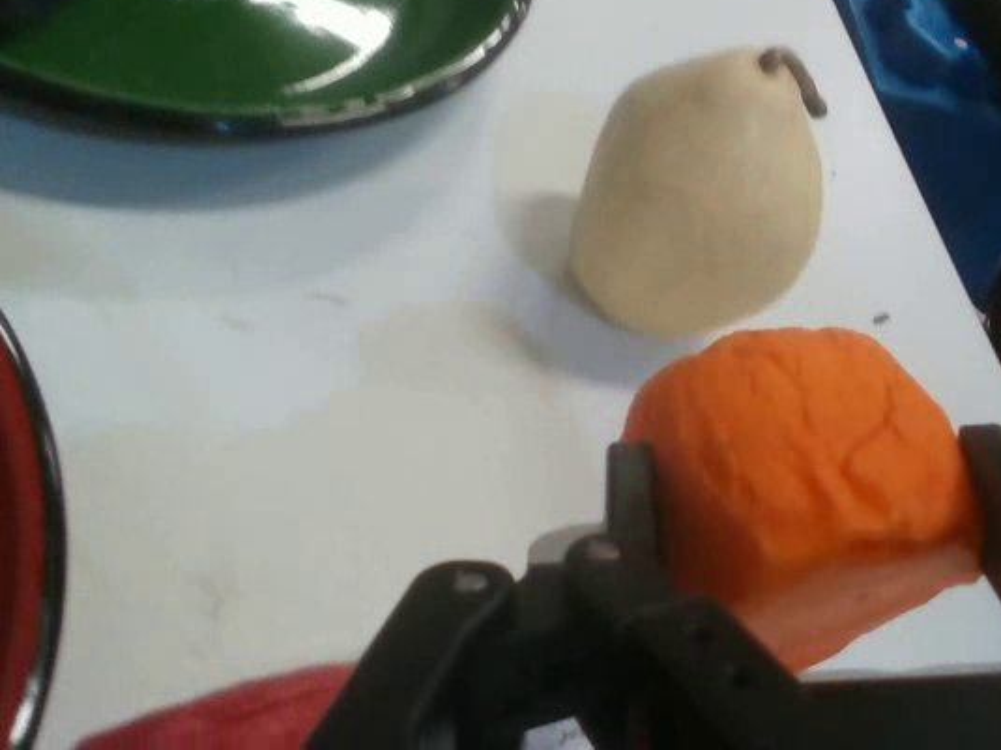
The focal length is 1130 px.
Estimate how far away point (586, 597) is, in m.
0.127
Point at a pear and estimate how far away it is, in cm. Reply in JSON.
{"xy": [700, 206], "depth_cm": 29.3}
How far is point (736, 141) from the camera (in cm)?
28.9
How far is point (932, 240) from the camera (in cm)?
43.2
